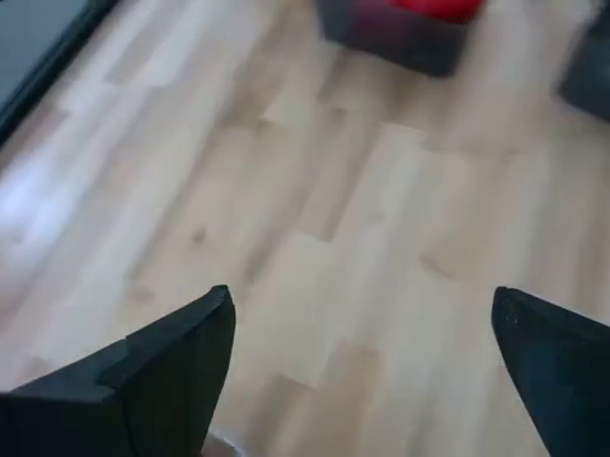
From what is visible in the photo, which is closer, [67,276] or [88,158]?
[67,276]

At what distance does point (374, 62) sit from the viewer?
19.23 inches

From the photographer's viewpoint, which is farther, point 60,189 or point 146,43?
point 146,43

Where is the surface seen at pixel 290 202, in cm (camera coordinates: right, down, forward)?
(-1.4, -2.7, 43.1)

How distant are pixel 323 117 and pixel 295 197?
104mm

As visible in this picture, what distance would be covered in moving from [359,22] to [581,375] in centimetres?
46.8

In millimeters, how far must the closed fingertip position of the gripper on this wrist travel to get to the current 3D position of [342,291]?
284

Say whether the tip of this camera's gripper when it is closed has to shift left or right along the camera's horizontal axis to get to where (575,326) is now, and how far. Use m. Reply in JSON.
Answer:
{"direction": "right", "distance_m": 0.036}

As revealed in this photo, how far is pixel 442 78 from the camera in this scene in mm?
469

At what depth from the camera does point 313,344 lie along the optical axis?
14.74 inches

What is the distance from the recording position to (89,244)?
441mm

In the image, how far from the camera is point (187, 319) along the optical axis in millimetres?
85

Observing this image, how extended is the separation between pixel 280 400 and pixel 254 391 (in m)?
0.024

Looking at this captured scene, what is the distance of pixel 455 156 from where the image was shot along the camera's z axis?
42.8 cm

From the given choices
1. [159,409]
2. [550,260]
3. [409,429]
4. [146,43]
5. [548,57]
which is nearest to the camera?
[159,409]

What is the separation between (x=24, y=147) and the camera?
49.9 centimetres

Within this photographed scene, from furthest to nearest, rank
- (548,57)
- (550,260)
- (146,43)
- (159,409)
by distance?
(146,43) > (548,57) > (550,260) > (159,409)

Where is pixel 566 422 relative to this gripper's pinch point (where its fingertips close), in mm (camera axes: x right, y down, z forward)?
(34, 17, -33)

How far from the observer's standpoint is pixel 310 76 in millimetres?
492

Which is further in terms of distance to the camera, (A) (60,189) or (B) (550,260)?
(A) (60,189)

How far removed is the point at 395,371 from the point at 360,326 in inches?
1.95

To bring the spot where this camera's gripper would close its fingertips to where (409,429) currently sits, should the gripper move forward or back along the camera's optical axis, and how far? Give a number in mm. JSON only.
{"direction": "forward", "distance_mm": 230}

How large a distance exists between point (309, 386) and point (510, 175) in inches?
11.38

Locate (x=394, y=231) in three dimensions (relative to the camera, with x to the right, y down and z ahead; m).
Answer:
(0.090, 0.003, 0.405)

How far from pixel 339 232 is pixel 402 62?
0.224 meters

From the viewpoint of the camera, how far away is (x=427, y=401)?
344 millimetres

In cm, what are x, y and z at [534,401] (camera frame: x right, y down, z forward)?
(4.8, 3.7, 8.3)
